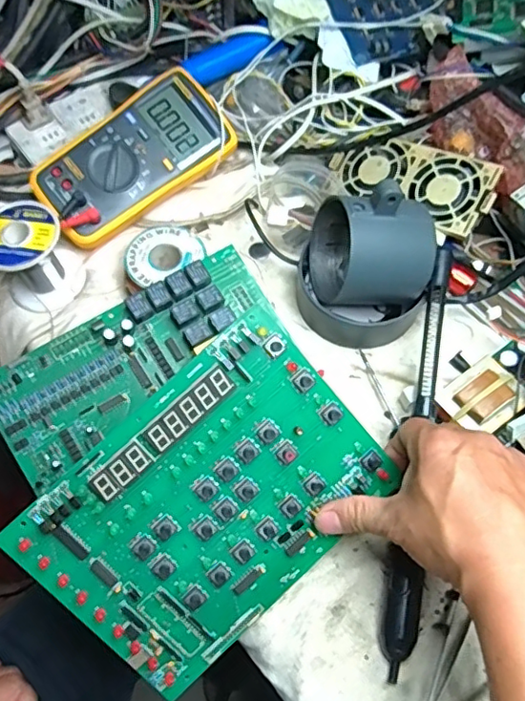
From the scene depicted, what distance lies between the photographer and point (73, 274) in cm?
50.3

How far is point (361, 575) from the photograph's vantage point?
0.387 metres

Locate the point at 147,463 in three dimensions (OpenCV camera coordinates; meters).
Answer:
(-0.071, 0.070, 0.343)

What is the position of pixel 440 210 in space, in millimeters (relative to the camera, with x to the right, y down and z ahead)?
(148, -115, 486)

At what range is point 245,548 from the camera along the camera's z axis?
0.364 m

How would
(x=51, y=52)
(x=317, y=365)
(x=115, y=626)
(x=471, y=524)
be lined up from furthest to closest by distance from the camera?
1. (x=51, y=52)
2. (x=317, y=365)
3. (x=115, y=626)
4. (x=471, y=524)

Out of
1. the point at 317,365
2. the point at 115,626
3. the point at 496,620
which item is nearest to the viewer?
the point at 496,620

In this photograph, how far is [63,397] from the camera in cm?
42.3

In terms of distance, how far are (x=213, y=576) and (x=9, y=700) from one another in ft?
0.712

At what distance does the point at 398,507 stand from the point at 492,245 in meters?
0.305

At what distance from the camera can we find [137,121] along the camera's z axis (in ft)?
1.688

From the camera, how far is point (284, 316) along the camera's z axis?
0.494 metres

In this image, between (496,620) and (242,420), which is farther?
(242,420)

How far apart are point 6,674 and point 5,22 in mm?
640

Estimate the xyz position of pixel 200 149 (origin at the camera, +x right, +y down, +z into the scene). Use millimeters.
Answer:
(-55, -179, 522)

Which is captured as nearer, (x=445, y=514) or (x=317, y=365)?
(x=445, y=514)

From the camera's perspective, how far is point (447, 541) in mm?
294

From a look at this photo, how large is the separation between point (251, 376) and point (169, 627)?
173 mm

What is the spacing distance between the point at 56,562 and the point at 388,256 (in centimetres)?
30.8

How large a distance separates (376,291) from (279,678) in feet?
0.942

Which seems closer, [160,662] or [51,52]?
[160,662]

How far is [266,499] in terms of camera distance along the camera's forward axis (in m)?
0.370

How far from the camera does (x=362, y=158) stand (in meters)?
0.522
